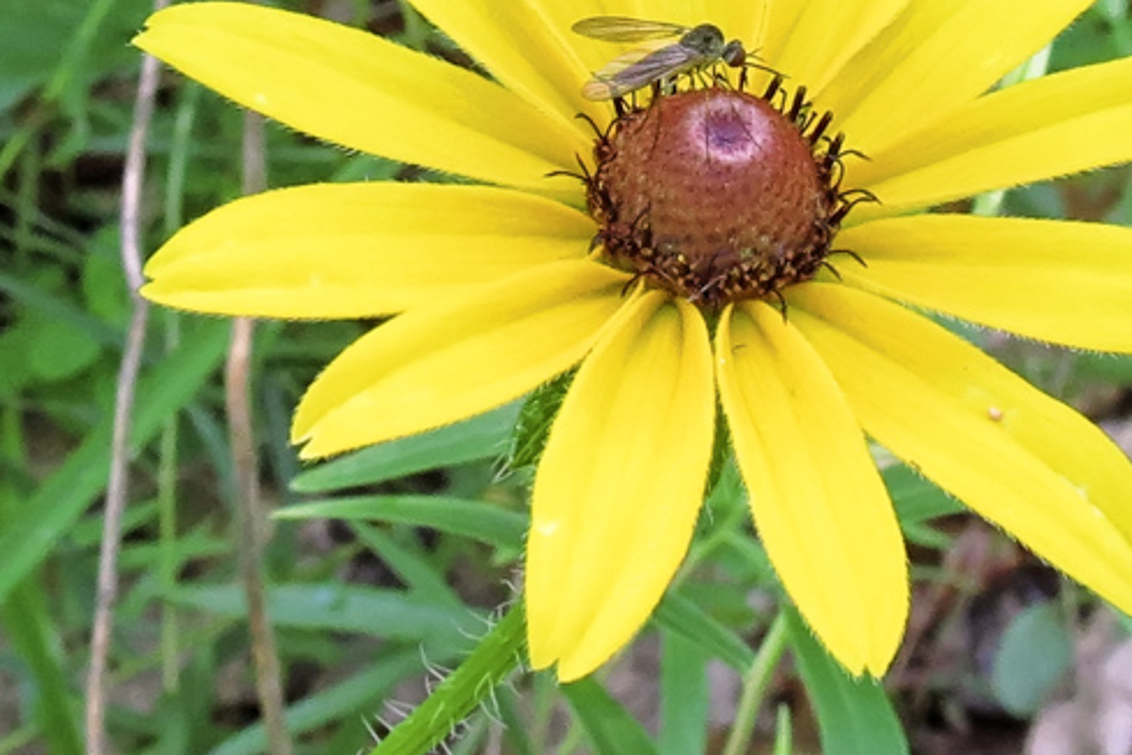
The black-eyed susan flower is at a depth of 6 in.
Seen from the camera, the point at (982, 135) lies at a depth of 6 in.
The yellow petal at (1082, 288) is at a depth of 5 in.
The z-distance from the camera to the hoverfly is 6 in.
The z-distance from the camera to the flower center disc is 6 in.
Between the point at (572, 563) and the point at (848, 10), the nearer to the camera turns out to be the point at (572, 563).
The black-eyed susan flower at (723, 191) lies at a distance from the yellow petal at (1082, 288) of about 1 in.
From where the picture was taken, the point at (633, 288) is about 6 in away.
